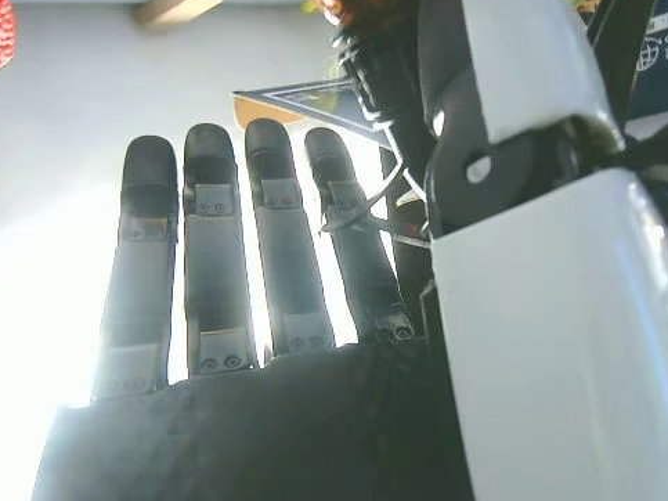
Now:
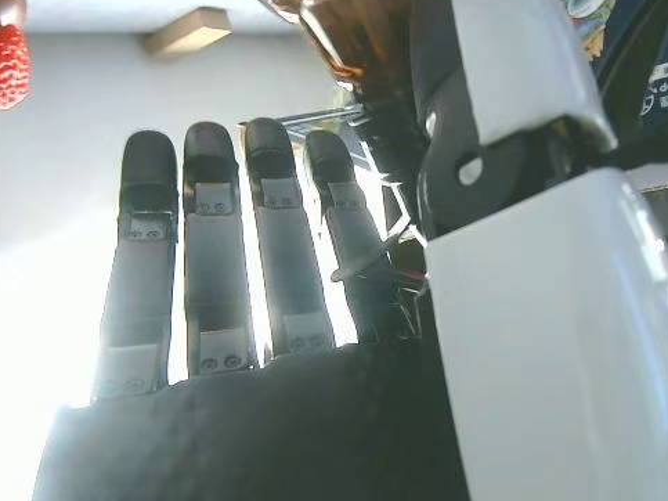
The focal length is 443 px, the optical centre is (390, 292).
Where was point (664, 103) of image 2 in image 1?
out of view
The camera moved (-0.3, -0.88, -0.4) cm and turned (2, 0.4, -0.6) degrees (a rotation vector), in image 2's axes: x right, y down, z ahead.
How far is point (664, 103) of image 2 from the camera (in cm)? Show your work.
Match in image 1: out of view, so can't triangulate
Depth by eye ~ 16.7 cm
